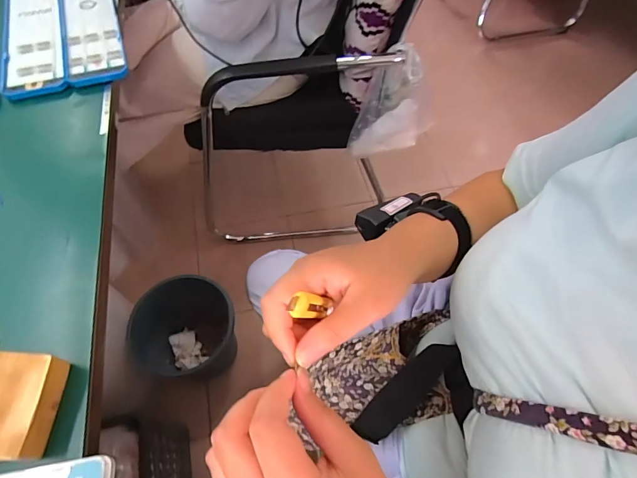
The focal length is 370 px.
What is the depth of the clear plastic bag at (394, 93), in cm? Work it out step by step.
Edges: (410, 43), (367, 156)
Physical size ≈ 27.4 cm
Apparent size = sqrt((410 - 367)^2 + (156 - 43)^2) = 121 px
Depth = focal length * physical size / apparent size = 370 * 27.4 / 121 = 83.8 cm
